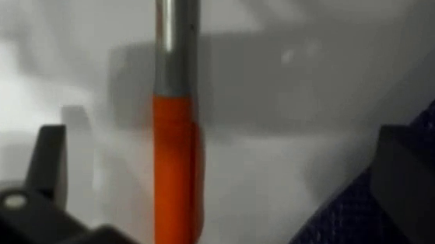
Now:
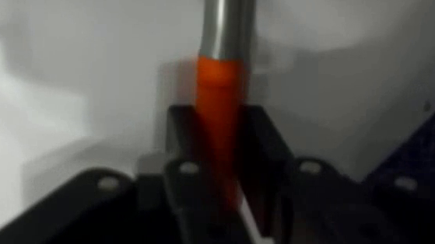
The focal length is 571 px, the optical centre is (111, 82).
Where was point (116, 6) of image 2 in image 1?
[121, 15]
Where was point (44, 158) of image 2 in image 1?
hidden
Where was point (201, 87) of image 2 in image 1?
moved
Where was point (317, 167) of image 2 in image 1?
on the gripper
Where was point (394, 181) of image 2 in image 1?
on the gripper
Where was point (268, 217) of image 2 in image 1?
on the gripper
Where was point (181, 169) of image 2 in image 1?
on the gripper
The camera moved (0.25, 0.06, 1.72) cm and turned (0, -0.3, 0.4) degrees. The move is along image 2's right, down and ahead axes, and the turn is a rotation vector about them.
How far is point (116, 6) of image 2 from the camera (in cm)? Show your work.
Same point in image 1: (121, 15)
Lens distortion: small
Corrected for the turn = (121, 15) rotated by (0, 0.3, -0.4) degrees = (124, 15)
Parallax in y = 15 - 6 = 9 px, too small to triangulate
Depth: about 15.8 cm
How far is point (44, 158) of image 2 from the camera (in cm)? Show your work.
Same point in image 1: hidden, so can't triangulate
Depth: about 17.2 cm
